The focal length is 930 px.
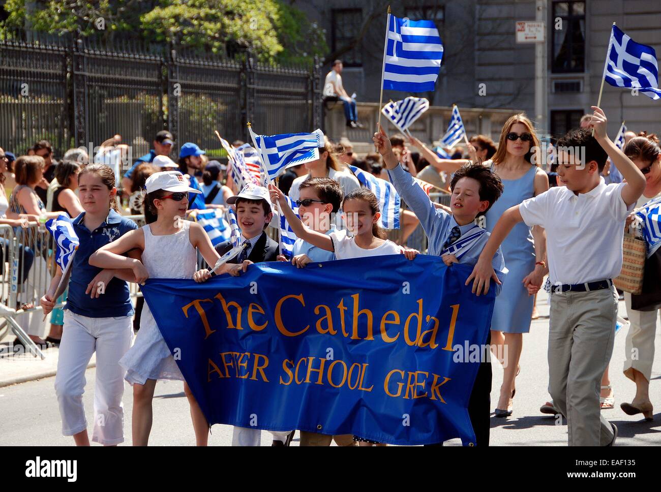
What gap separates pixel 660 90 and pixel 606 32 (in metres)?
28.9

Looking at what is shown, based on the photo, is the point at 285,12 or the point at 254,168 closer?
the point at 254,168

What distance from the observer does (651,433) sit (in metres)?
6.21

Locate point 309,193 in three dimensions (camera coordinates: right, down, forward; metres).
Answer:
(-0.12, -0.30, 5.41)

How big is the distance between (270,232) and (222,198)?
1.04 metres

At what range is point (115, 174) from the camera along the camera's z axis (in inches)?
439

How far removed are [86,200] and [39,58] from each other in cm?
1107

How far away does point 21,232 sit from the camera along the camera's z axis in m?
9.12

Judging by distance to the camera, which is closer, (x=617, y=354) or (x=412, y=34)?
(x=412, y=34)

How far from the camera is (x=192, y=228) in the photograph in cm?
540

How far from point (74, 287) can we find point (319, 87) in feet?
55.3

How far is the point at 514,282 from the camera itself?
21.7 feet

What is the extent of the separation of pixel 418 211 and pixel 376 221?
0.30m

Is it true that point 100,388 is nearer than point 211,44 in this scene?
Yes

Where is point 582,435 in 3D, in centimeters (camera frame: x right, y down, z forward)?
(129, 97, 477)

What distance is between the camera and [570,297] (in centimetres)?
491

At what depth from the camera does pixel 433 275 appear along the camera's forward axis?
4938mm

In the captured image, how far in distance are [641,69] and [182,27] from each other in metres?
18.8

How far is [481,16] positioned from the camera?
35688mm

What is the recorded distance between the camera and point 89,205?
18.2 feet

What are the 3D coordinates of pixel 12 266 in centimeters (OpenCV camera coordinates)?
(-309, 20, 907)

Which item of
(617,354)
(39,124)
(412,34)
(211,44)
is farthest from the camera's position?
(211,44)

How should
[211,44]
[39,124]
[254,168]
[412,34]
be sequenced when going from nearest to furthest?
[412,34], [254,168], [39,124], [211,44]
